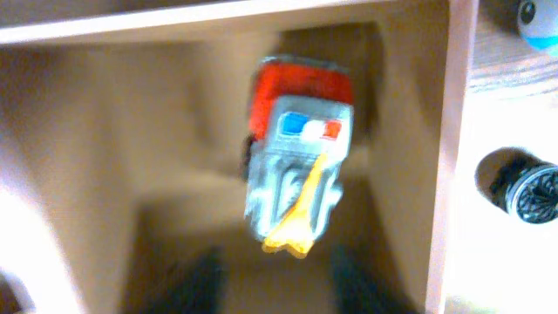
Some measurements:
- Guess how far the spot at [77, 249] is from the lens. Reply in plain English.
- The photo places the spot at [77, 249] at a depth of 14.8 cm.
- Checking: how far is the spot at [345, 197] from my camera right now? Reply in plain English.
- Along the camera's viewing axis, the spot at [345, 197] is 23.2 cm out.
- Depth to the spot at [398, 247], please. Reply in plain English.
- The estimated depth of the spot at [398, 247] from the camera is 17.7 cm.
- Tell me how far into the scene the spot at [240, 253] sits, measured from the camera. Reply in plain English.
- The depth at the spot at [240, 253] is 24.5 cm.
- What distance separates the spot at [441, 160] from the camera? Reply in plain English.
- The camera's distance to the spot at [441, 160] comes out to 12.0 cm.
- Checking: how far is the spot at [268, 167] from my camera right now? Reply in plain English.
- Relative to the camera, the spot at [268, 167] sits at a depth of 14.9 cm.
